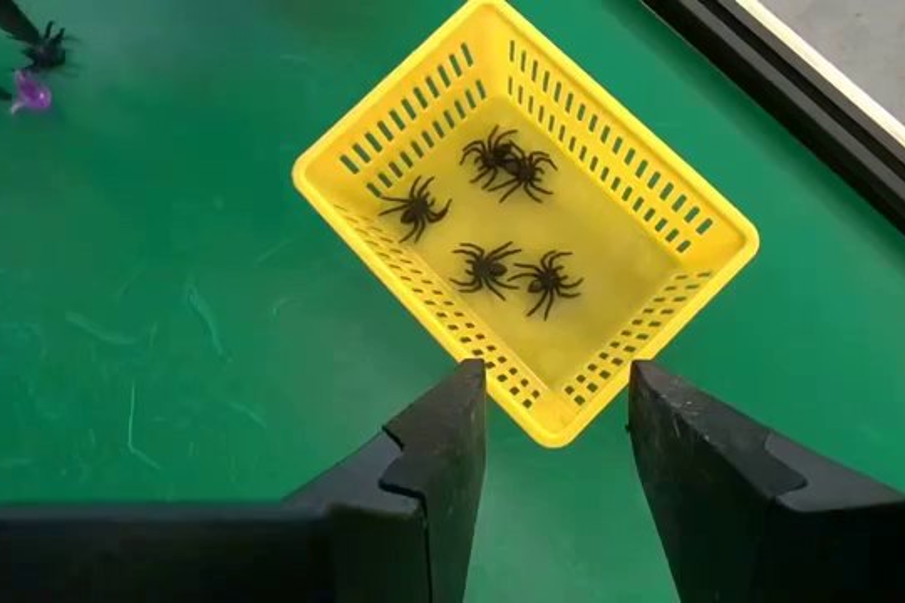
### If the small black plastic spider near 485,268 and the tiny purple plastic witch hat near 36,94 were both pushed leftward across the camera's view, which of the tiny purple plastic witch hat near 36,94 or the small black plastic spider near 485,268 would be in the lead?
the tiny purple plastic witch hat

### Suppose the yellow basket near 661,242 gets flicked horizontally so it crosses the whole picture before leaving. Does it go right or left?
left

### Suppose the image is cut down the middle and the two halves trade places. Would the tiny purple plastic witch hat near 36,94 then sit in the right-hand half?
yes

### To centre the yellow basket near 661,242 by extending the frame, which side should I extend, left or right?
right

